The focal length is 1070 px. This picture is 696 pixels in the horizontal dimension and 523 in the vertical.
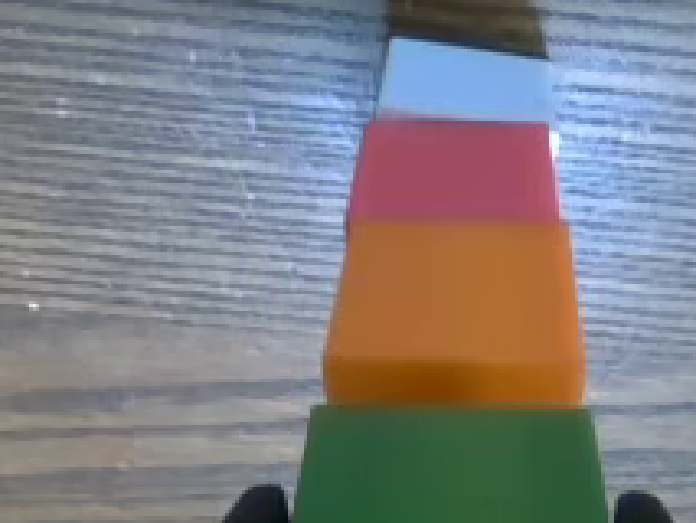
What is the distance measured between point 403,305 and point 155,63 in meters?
0.08

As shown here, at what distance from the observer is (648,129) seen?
0.17 m

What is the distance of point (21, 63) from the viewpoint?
177mm

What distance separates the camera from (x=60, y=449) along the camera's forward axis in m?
0.22

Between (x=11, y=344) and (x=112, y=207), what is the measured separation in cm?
3.9

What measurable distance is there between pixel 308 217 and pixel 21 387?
7.1 cm

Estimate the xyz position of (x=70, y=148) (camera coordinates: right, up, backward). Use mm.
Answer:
(-46, 19, -184)

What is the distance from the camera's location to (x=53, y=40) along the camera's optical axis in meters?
0.17

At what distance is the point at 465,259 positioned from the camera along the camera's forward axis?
121 mm

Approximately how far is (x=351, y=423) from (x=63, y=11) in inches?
4.09

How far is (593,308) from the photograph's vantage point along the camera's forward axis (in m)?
0.19

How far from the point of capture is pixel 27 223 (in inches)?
7.62

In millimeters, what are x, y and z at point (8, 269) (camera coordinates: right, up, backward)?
(-61, -1, -200)

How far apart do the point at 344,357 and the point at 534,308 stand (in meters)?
0.02

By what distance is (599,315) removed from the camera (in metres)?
0.19

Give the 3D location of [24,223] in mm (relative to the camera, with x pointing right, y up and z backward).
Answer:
(-56, 7, -194)

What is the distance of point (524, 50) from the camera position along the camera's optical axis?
0.545 ft

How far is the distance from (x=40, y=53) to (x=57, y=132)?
0.01 metres
